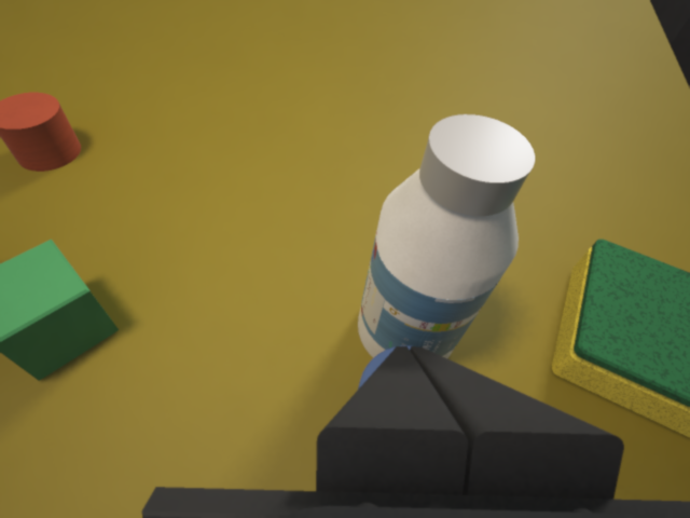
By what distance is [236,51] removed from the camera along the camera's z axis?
34.9cm

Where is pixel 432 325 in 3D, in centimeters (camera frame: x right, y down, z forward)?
(3.2, 2.4, 15.4)

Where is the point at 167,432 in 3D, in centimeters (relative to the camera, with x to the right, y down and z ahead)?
(-7.1, 6.9, 16.8)

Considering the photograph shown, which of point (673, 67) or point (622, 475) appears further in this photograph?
point (673, 67)

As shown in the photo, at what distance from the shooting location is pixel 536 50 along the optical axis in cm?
39.3

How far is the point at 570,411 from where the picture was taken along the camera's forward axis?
18.7 centimetres

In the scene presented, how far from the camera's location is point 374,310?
0.556 ft

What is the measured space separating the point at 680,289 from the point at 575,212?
0.080 m

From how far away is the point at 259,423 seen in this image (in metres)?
0.173

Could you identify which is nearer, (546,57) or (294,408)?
(294,408)

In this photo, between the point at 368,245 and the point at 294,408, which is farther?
the point at 368,245

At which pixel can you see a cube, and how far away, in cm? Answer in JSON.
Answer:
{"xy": [47, 312], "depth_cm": 15.8}

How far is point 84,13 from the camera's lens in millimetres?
367

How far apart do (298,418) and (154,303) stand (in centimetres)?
8.9

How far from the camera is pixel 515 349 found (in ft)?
0.666

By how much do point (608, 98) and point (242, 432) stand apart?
0.377 m

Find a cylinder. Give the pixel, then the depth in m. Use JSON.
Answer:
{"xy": [38, 132], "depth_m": 0.232}

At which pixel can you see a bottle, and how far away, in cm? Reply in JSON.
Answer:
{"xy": [445, 236], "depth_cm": 12.6}

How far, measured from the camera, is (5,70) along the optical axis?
12.10 inches

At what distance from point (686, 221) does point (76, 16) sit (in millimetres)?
495
